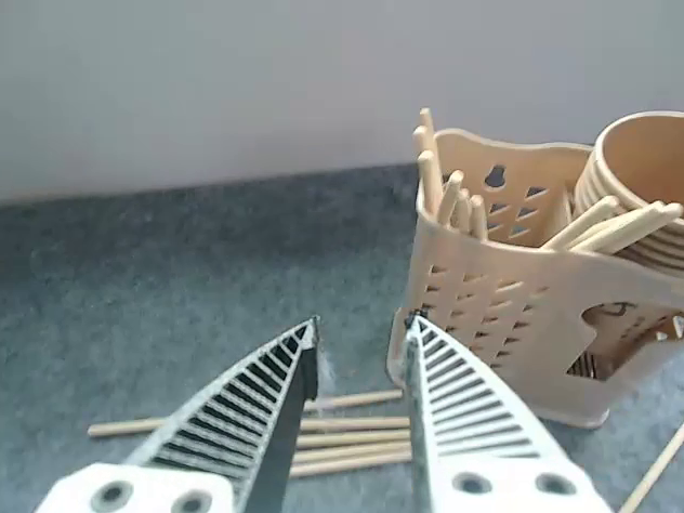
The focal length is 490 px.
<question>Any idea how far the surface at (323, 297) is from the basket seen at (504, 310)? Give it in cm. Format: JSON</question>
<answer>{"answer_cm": 16.9}</answer>
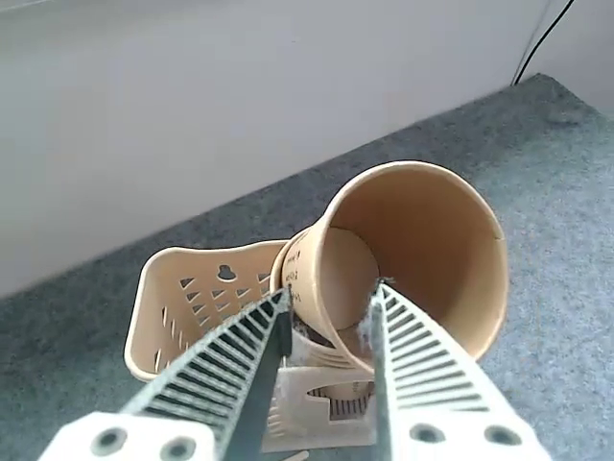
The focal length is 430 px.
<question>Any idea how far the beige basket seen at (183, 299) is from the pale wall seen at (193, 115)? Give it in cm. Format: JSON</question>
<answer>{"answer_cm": 19.1}</answer>
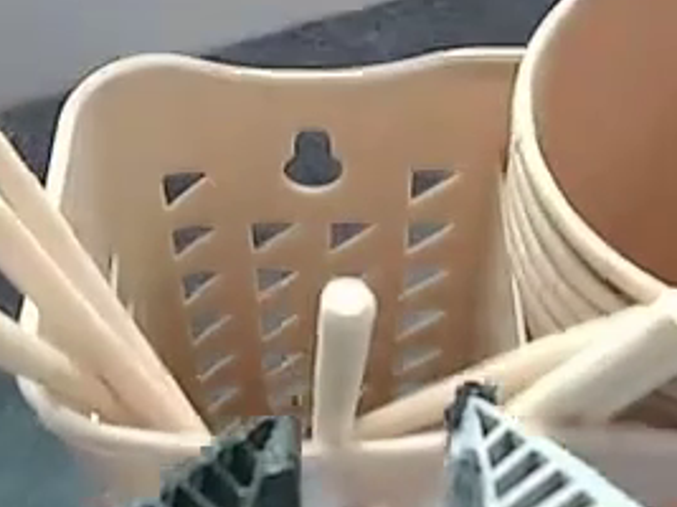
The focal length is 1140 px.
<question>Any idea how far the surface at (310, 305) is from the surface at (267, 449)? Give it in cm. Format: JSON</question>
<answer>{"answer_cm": 12.7}</answer>
